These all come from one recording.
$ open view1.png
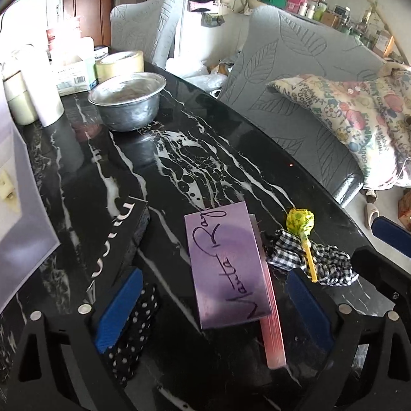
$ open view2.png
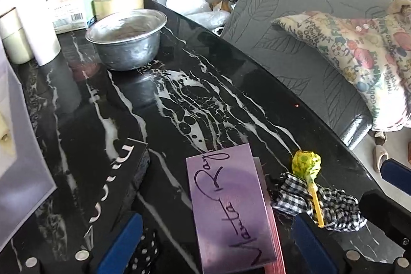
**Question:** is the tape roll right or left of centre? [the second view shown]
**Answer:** Left

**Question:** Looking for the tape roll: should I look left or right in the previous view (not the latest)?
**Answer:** Left

